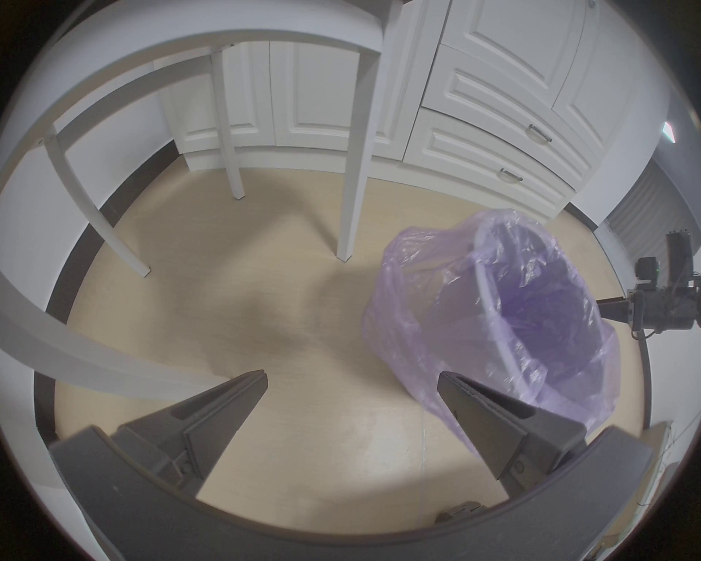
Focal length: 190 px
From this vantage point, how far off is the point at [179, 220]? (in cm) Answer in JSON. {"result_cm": 41.5}
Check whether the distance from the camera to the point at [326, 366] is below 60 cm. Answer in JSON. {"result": true}
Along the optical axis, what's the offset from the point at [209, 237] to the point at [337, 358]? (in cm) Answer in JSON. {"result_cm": -9.2}
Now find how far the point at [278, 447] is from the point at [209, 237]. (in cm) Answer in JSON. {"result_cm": 46.7}
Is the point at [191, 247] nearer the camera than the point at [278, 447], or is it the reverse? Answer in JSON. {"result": "point at [278, 447]"}
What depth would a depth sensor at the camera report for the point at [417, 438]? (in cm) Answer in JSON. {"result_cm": 24.5}
